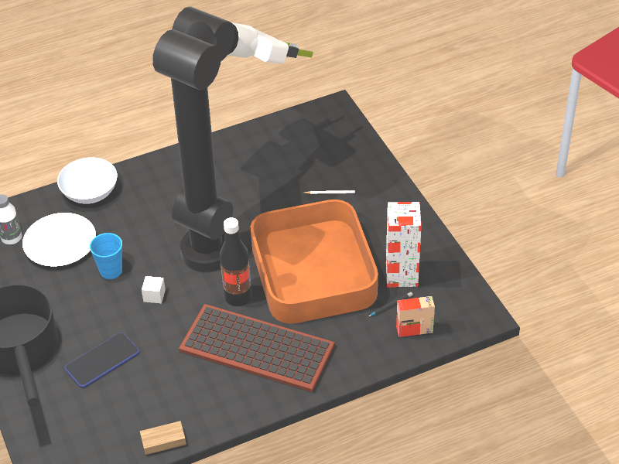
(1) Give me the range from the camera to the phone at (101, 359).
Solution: Around 2.72 m.
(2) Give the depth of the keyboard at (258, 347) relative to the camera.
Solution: Around 2.72 m.
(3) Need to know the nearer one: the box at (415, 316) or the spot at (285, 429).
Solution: The box at (415, 316).
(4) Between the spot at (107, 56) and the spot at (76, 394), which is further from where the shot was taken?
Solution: The spot at (107, 56).
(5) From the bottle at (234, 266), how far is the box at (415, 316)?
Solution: Around 0.39 m.
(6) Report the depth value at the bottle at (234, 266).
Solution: Around 2.73 m.
